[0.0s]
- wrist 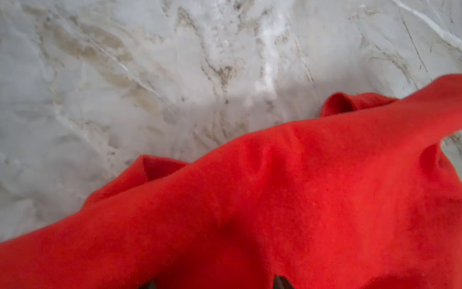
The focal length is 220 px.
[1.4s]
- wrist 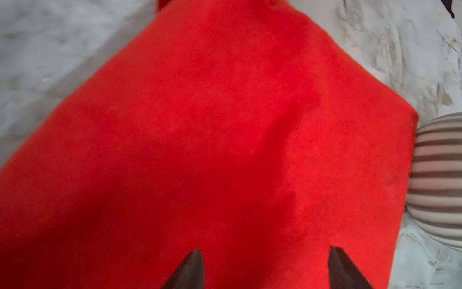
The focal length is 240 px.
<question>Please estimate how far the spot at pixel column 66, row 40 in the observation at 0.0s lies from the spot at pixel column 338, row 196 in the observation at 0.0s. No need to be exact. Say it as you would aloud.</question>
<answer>fifteen centimetres</answer>
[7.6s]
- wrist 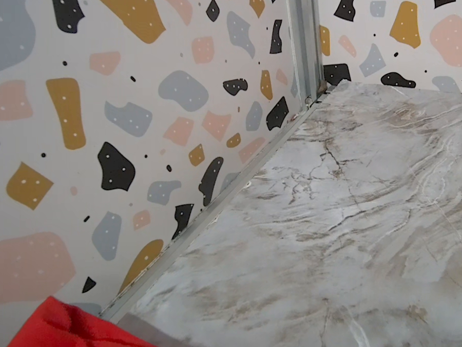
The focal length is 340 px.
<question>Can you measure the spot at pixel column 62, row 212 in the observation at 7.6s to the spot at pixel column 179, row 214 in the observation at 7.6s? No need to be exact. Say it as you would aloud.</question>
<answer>twelve centimetres</answer>
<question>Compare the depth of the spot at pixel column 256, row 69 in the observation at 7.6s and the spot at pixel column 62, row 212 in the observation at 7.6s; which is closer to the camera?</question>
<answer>the spot at pixel column 62, row 212 in the observation at 7.6s</answer>
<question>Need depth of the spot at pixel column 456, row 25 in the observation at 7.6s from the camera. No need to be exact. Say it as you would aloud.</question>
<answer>thirty-seven centimetres</answer>
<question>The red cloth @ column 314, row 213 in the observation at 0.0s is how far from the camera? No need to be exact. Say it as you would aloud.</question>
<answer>eleven centimetres</answer>
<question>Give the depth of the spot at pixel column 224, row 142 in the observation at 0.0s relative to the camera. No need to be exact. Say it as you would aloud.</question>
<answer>twelve centimetres</answer>
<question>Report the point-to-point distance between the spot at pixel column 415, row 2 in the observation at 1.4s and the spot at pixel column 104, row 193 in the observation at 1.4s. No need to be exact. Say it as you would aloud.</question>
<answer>thirty-four centimetres</answer>
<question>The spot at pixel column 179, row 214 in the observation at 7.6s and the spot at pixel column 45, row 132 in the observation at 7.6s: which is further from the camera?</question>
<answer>the spot at pixel column 179, row 214 in the observation at 7.6s</answer>
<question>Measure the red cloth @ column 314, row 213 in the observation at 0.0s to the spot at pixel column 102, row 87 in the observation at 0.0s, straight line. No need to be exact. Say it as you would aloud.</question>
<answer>twelve centimetres</answer>
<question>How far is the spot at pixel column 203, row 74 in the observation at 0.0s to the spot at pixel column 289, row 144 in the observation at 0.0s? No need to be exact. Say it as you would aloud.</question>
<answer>six centimetres</answer>
